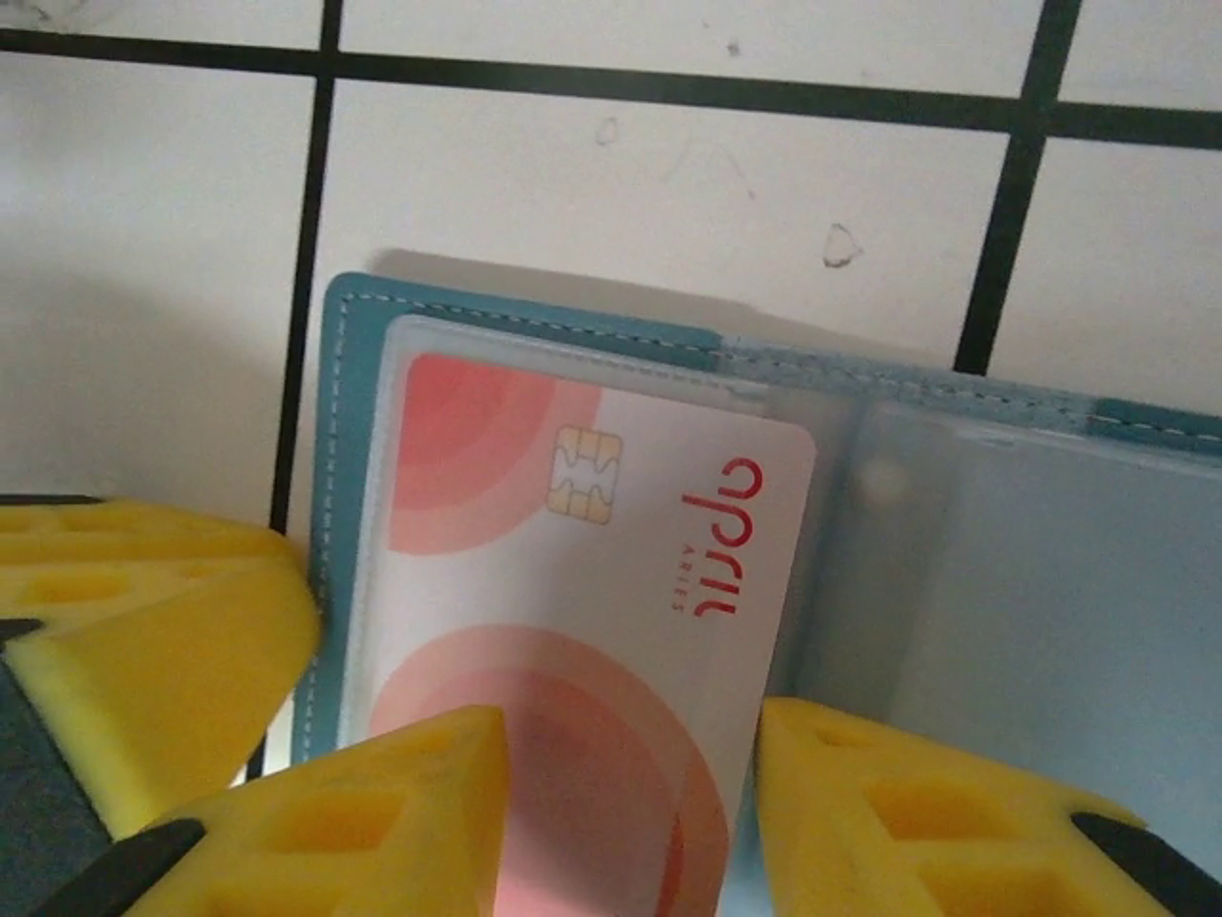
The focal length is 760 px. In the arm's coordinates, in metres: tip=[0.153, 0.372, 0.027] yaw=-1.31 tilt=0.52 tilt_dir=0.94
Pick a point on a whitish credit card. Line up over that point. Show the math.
Whitish credit card: at (590, 574)
Going straight down, the gripper lands at: (630, 740)
Gap right in the image ≈ -0.005 m
Gap up in the image ≈ 0.021 m
Image right, in the arm's axes = (cos(yaw), sin(yaw)) = (cos(-1.31), sin(-1.31)) = (0.258, -0.966)
Image up, in the arm's axes = (-sin(yaw), cos(yaw)) = (0.966, 0.258)
Move = gap right * image right + gap up * image up = -0.005 * (0.258, -0.966) + 0.021 * (0.966, 0.258) = (0.019, 0.010) m
New position = tip + move = (0.153, 0.372) + (0.019, 0.010) = (0.172, 0.382) m
Length of the move = sqrt(0.019^2 + 0.010^2) = 0.021 m
Lined up to begin with (within 0.02 m)? 0.021 >= 0.02, so no
